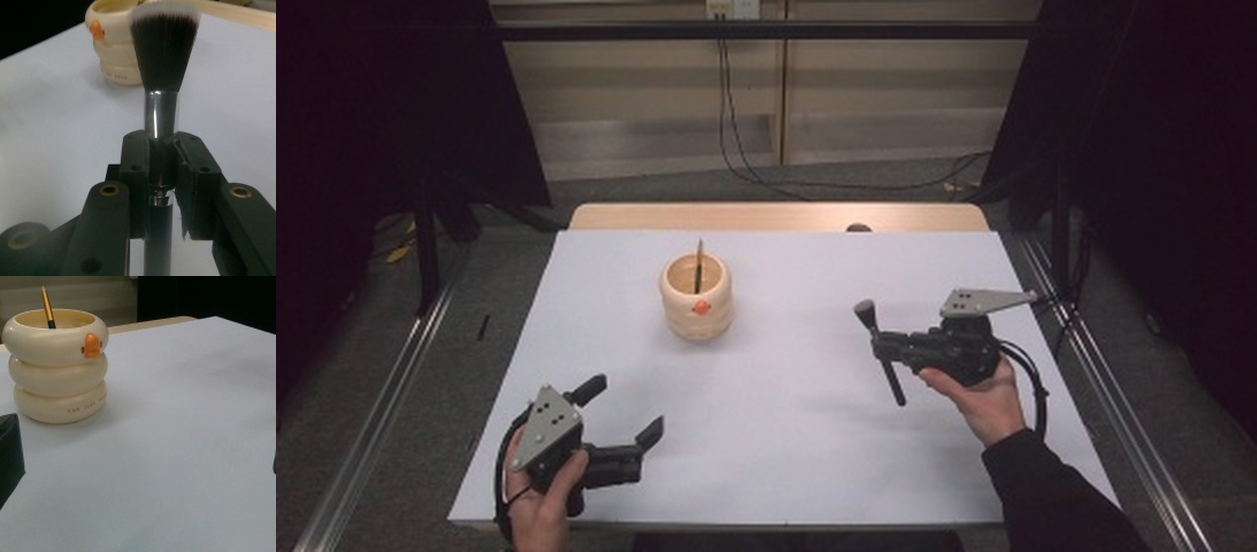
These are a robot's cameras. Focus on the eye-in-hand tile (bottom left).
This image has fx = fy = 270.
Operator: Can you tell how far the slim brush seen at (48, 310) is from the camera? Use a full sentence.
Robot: The slim brush seen at (48, 310) sits 11 inches from the camera.
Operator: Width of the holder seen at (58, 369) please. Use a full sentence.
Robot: To grasp the holder seen at (58, 369), the gripper must open about 4 inches.
